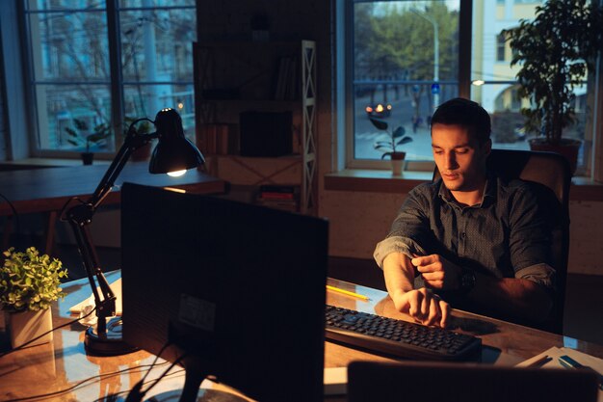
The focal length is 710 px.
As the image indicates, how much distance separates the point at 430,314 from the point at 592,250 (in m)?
2.99

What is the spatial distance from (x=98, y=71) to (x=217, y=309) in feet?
15.4

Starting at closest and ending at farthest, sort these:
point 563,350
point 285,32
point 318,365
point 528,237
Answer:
point 318,365 → point 563,350 → point 528,237 → point 285,32

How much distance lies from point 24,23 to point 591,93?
169 inches

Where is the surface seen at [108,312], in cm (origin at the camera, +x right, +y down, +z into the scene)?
(-48, 28, 176)

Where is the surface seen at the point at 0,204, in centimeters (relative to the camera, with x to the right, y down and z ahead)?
(-147, 2, 345)

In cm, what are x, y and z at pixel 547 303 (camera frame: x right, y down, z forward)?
(65, 27, 188)

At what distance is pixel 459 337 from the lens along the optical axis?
1602 mm

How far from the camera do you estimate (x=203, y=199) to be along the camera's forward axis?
4.14ft

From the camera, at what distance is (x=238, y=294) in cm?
122

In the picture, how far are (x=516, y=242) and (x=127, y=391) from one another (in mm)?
1148

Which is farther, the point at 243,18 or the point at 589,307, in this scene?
the point at 243,18

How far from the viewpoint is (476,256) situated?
6.83 ft

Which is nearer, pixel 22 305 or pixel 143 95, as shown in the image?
pixel 22 305

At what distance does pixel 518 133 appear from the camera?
4629 millimetres

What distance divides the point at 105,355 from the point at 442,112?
1.14 metres

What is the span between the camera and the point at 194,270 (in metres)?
1.29

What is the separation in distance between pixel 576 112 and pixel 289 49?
1.90 m

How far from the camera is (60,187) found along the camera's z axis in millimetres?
3869

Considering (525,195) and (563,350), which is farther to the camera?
(525,195)

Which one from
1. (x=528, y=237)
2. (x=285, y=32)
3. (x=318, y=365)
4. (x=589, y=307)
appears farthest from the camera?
(x=285, y=32)

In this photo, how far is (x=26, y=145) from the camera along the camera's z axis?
5.81m

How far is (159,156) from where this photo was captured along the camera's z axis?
1688 millimetres
